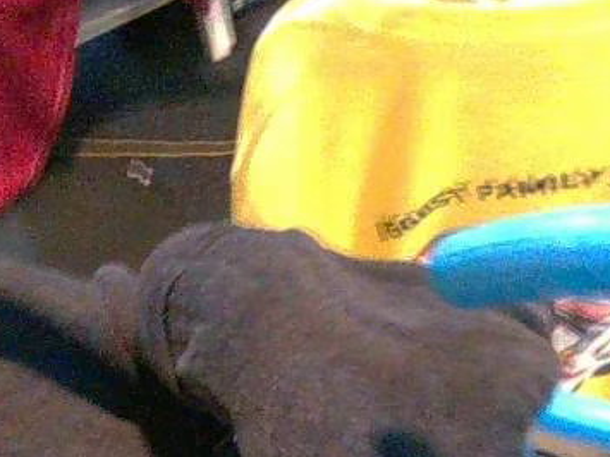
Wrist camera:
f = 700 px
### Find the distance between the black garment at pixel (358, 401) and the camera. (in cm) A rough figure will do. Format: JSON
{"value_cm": 7}

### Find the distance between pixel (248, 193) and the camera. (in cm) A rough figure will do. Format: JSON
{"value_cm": 35}

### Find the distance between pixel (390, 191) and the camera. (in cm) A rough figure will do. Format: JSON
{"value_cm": 37}

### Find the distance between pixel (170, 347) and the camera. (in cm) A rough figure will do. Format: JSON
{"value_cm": 10}

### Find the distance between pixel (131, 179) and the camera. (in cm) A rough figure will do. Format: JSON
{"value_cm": 112}

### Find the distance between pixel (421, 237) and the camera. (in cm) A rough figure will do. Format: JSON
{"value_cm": 39}

